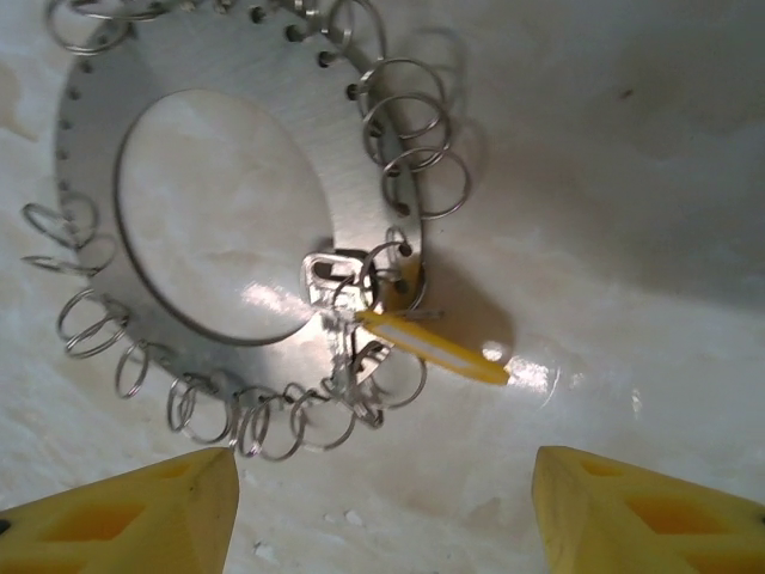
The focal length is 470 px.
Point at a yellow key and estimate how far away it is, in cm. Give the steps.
Pixel: (408, 335)
Opposite edges: (357, 312), (506, 382)
Size in the image = √((506 − 357)² + (382 − 312)²) = 165 px
Actual size ≈ 4.7 cm
Distance = focal length × actual size ÷ size in the image = 470 × 4.7 ÷ 165 = 13.4 cm
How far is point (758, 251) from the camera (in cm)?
11.1
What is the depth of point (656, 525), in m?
0.072
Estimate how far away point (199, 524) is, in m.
0.077
